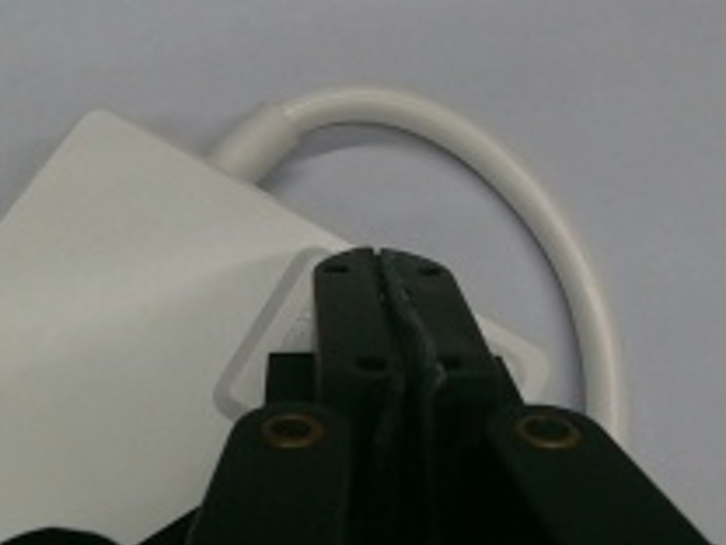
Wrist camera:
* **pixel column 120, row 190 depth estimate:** 12cm
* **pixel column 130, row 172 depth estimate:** 12cm
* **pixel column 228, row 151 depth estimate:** 14cm
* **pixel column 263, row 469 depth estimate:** 7cm
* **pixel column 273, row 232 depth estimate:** 12cm
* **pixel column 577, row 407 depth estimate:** 14cm
